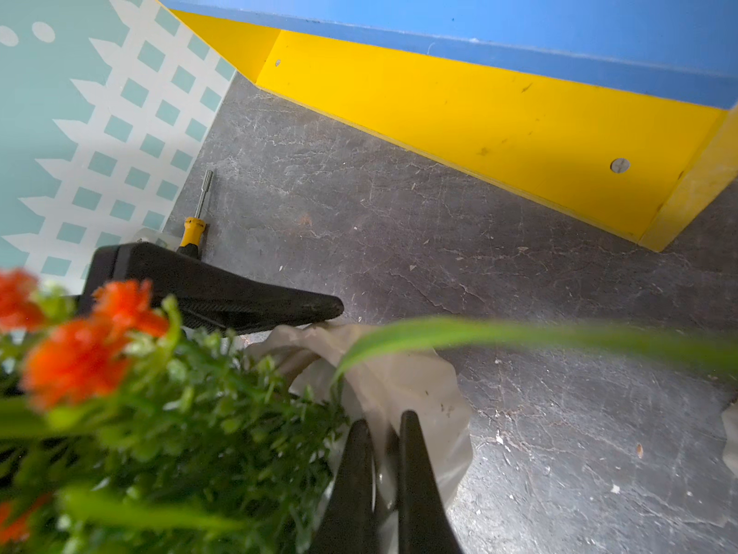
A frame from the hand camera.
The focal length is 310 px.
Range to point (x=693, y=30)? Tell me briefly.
From the viewpoint of this photo, point (x=693, y=30) is 8cm away.
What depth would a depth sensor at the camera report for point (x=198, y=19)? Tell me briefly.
Relative to the camera, point (x=198, y=19) sits at a depth of 37cm.
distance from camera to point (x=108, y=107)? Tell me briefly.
Point (x=108, y=107) appears at a camera distance of 48cm.
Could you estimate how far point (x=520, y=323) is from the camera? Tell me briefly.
The z-distance from the camera to point (x=520, y=323) is 22cm.
